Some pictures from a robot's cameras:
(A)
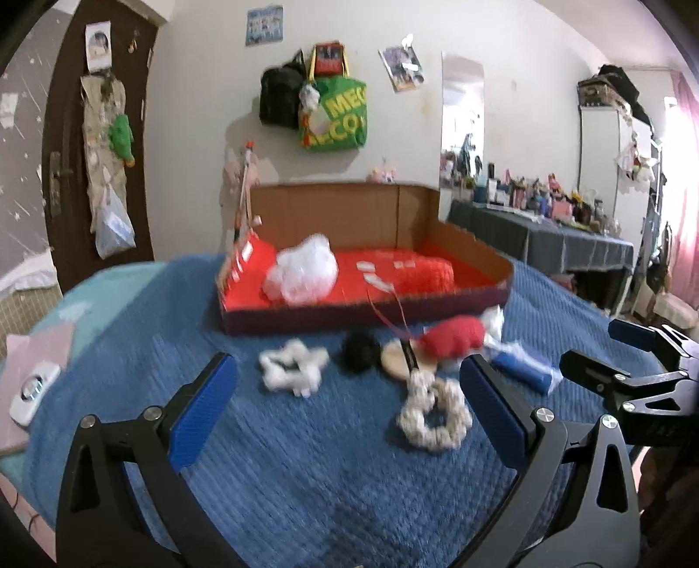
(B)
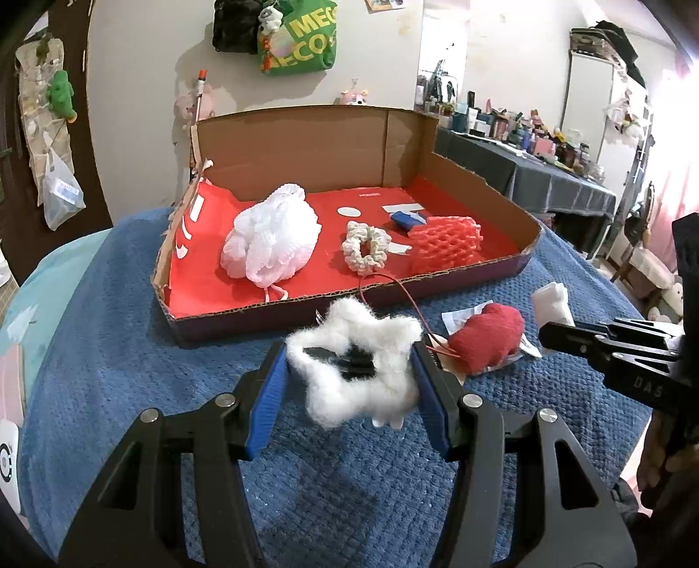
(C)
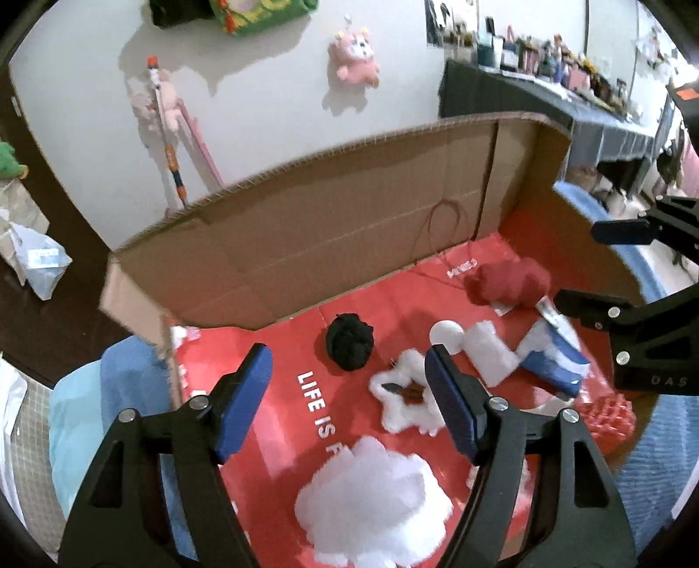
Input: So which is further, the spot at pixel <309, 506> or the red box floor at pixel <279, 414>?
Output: the red box floor at pixel <279, 414>
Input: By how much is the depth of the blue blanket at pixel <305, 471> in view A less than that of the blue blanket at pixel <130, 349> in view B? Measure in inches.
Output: 1.1 in
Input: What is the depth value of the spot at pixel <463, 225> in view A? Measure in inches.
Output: roughly 51.6 in
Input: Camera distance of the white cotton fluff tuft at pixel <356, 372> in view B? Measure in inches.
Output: roughly 4.4 in
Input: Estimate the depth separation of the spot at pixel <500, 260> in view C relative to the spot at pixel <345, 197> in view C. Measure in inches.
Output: roughly 3.1 in
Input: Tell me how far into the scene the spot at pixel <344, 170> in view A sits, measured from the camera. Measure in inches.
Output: roughly 51.9 in
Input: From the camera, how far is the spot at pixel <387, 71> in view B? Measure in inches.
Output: roughly 39.6 in
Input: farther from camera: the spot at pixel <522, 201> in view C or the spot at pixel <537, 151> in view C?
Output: the spot at pixel <522, 201> in view C
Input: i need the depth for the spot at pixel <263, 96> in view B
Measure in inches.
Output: roughly 38.1 in
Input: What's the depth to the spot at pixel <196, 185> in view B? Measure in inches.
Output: roughly 10.7 in
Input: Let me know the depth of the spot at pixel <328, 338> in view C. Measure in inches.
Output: roughly 7.7 in
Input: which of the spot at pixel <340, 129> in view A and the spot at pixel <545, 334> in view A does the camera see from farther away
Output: the spot at pixel <340, 129> in view A
